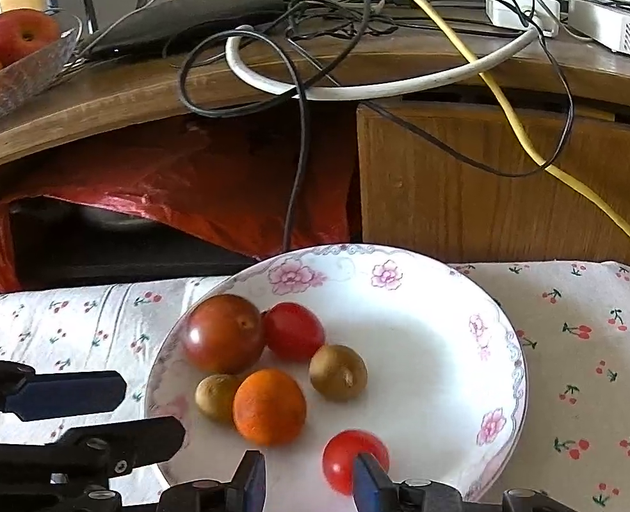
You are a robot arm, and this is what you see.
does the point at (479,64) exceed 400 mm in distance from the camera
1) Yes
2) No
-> 2) No
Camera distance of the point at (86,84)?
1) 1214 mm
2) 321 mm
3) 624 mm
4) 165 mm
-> 2) 321 mm
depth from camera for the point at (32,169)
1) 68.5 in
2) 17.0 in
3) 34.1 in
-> 2) 17.0 in
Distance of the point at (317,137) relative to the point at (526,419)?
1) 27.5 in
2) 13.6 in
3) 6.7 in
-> 2) 13.6 in
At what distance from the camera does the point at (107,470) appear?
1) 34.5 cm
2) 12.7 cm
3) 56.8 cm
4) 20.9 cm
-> 2) 12.7 cm
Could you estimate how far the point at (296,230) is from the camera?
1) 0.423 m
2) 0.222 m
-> 1) 0.423 m
